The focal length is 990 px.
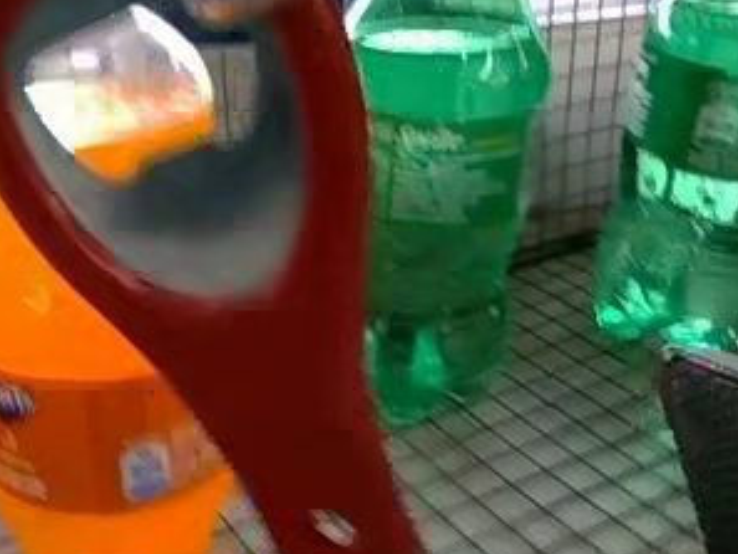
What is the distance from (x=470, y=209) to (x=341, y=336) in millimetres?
166

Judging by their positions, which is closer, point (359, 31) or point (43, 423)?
point (43, 423)

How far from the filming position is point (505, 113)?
0.263 meters

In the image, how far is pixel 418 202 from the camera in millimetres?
268

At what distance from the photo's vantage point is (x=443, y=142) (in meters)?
0.262

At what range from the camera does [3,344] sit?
190mm

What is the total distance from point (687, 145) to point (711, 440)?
0.231 metres

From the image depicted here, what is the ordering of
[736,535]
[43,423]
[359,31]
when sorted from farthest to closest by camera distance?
[359,31] > [43,423] > [736,535]

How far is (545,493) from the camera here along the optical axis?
0.279 metres

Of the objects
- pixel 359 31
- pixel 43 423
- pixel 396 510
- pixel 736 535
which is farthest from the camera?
pixel 359 31

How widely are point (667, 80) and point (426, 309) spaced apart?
0.104 m

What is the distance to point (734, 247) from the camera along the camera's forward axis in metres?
0.316

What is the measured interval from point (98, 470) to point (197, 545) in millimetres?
38

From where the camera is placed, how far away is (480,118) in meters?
0.261

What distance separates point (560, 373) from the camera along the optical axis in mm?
337

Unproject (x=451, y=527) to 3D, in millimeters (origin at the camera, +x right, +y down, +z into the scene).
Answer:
(21, 67, 263)

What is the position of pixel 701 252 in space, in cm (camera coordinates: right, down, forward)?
(10.2, -0.7, 32.1)

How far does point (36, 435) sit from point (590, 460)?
0.539 feet

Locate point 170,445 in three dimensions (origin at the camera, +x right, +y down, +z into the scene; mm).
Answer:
(-41, 35, 201)

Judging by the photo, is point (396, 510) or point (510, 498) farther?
point (510, 498)

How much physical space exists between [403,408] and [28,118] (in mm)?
209

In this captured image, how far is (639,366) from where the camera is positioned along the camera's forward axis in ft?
1.125
